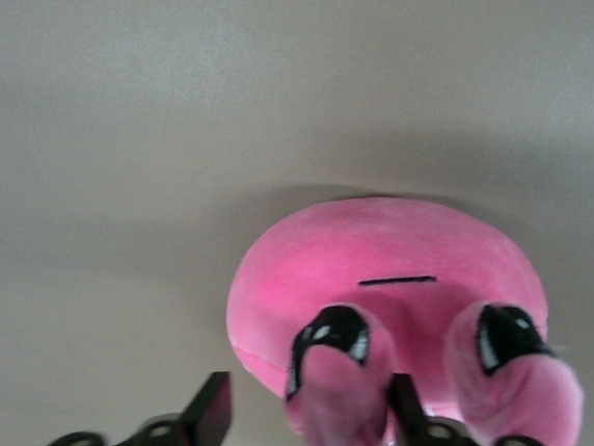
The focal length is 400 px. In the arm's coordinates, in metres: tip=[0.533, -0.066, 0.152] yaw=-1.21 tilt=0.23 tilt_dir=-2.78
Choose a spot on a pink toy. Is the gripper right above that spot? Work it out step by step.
Pink toy: at (358, 291)
Spot straight below the gripper: (321, 268)
Gap right in the picture ≈ 0.022 m
Gap up in the picture ≈ 0.036 m (as if seen from straight overhead; perspective puts the point's pixel below the landing spot)
Picture right, in the arm's axes = (cos(yaw), sin(yaw)) = (cos(-1.21), sin(-1.21)) = (0.353, -0.936)
Picture up, in the arm's axes = (-sin(yaw), cos(yaw)) = (0.936, 0.353)
Move = gap right * picture right + gap up * picture up = 0.022 * (0.353, -0.936) + 0.036 * (0.936, 0.353) = (0.041, -0.008) m
Target = tip + move = (0.533, -0.066) + (0.041, -0.008) = (0.574, -0.074) m
Distance to move = sqrt(0.041^2 + (-0.008)^2) = 0.042 m
Lined up (within 0.02 m)? 0.042 >= 0.02, so no
